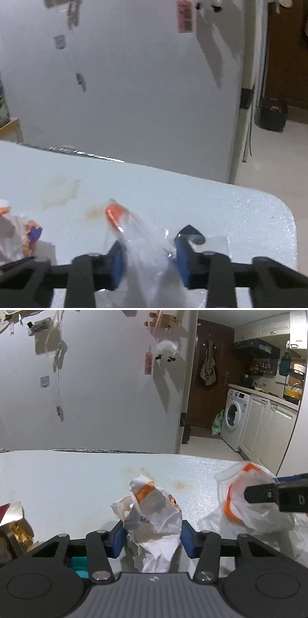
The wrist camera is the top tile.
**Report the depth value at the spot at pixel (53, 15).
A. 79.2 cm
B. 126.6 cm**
A. 79.2 cm

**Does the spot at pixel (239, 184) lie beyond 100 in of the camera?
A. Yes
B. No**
B. No

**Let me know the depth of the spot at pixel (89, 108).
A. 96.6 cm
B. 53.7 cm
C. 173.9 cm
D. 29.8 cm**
A. 96.6 cm

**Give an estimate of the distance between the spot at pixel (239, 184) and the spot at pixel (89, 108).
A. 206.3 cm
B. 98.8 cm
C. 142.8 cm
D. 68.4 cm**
B. 98.8 cm

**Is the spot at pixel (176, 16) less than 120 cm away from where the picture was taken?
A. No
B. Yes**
B. Yes

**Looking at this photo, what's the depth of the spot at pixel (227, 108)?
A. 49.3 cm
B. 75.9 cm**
B. 75.9 cm

